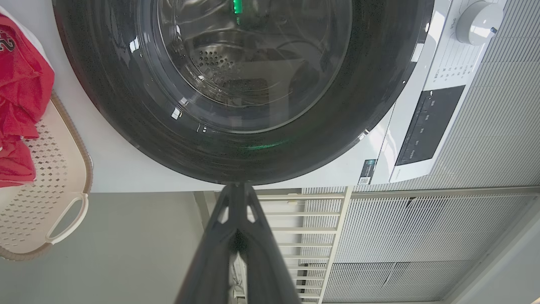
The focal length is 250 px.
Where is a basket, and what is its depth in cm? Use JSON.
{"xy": [3, 222], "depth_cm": 38.6}
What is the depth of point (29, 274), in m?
0.47
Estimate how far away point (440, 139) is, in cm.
45.8
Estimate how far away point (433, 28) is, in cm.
33.7
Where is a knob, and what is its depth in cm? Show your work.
Pixel: (481, 18)
Opposite edges: (474, 44), (484, 1)
Size in the image = sqrt((484 - 474)**2 + (44 - 1)**2) = 44 px
True size ~ 5.8 cm
Distance = focal length * true size / size in the image = 250 * 5.8 / 44 = 33.0 cm
